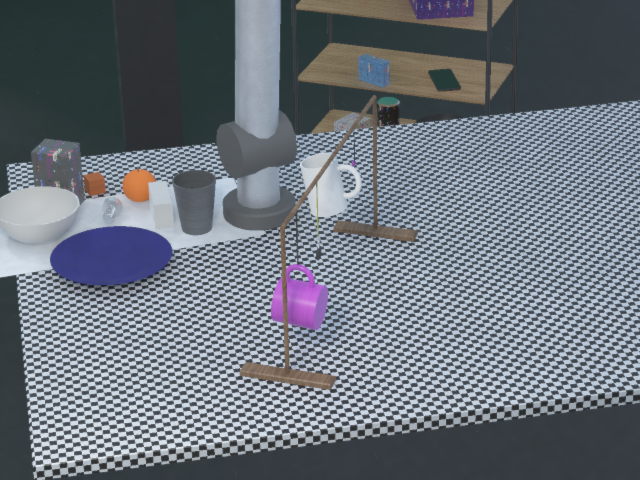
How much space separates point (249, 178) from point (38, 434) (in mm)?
781

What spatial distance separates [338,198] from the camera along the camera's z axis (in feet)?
10.178

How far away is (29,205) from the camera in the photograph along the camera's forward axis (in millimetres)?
3486

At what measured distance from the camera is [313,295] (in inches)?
115.86

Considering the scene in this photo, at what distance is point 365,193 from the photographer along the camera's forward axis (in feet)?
11.715

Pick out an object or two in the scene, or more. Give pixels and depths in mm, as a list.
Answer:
- cup (195, 200): 3382 mm
- cube (94, 183): 3577 mm

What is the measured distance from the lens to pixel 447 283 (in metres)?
3.245

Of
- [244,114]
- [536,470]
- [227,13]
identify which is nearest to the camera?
[244,114]

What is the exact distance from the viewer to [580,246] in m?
3.358

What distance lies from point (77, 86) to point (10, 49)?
0.454 meters

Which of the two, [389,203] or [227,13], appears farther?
[227,13]

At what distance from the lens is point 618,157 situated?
12.111ft

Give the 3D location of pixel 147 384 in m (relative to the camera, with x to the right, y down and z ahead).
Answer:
(-0.288, 0.241, 2.969)

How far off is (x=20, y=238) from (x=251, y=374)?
64.5cm

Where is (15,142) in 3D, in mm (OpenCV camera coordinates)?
(-991, -317, 5786)

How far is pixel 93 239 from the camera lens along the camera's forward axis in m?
3.397

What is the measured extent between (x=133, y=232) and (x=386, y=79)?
5.755 ft

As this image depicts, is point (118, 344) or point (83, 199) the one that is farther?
point (83, 199)
